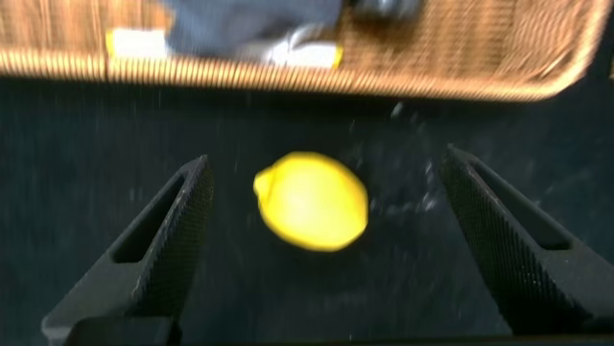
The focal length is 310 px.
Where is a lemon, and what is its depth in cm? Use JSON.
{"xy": [310, 191], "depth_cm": 20.1}
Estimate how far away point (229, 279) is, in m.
0.27
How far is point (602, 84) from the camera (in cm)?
25.5
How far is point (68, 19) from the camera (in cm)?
20.5
